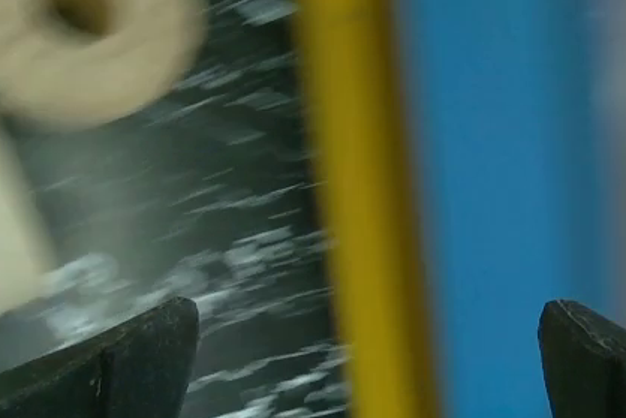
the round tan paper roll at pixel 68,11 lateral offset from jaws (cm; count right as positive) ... -16
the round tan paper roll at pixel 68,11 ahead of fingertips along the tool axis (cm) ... 20
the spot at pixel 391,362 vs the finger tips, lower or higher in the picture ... lower
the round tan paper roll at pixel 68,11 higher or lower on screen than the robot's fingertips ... higher
